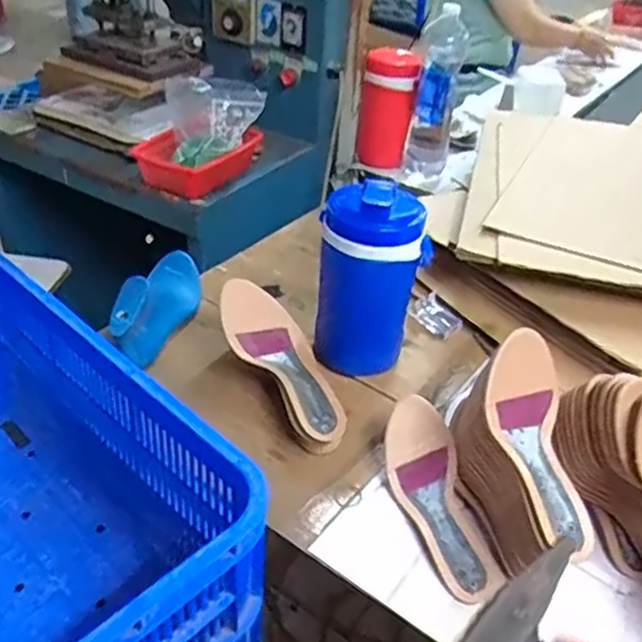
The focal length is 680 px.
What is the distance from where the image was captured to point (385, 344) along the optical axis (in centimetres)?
92.0

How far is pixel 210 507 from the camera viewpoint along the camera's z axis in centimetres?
68.5

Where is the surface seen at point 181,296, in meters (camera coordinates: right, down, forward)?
(-0.204, -0.035, 0.994)

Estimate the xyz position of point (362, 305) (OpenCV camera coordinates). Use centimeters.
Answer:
(5.4, -2.1, 88.9)

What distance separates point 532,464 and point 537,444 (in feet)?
0.081

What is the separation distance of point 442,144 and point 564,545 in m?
1.114

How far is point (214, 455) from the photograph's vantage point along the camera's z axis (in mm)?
627

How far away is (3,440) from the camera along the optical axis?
1024 mm

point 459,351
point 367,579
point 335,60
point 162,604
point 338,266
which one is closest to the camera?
point 162,604

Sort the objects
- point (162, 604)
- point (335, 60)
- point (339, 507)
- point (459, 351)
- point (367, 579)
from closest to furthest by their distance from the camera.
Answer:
1. point (162, 604)
2. point (367, 579)
3. point (339, 507)
4. point (459, 351)
5. point (335, 60)

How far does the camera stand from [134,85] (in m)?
1.337

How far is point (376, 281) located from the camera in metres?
0.863

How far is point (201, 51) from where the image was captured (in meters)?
1.533

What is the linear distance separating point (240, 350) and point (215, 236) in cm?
47.6

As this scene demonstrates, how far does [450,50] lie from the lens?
53.29 inches

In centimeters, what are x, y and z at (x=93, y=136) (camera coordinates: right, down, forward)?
(-45.7, -37.1, 137.4)

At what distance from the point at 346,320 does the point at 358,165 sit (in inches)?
26.02

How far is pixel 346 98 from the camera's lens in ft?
4.724

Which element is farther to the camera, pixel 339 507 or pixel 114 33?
pixel 114 33

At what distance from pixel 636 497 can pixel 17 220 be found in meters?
1.411

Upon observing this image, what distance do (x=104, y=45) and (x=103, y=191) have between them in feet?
1.165

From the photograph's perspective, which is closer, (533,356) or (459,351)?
(533,356)

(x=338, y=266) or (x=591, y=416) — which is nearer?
(x=591, y=416)
